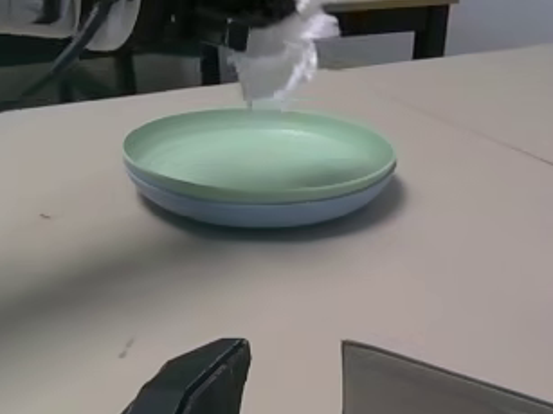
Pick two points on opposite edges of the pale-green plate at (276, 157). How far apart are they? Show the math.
Real size ≈ 18.3 cm
Edge pixels: (125, 157), (393, 157)
Apparent size = 393 − 125 = 268 px
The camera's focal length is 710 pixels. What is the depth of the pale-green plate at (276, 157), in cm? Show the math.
Distance = focal length × real size ÷ apparent size = 710 × 18.3 ÷ 268 = 48.5 cm
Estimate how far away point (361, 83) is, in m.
0.785
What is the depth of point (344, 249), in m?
0.431
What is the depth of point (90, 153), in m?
0.536
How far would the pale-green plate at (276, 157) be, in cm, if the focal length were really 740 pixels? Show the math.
Distance = focal length × real size ÷ apparent size = 740 × 18.3 ÷ 268 = 50.5 cm
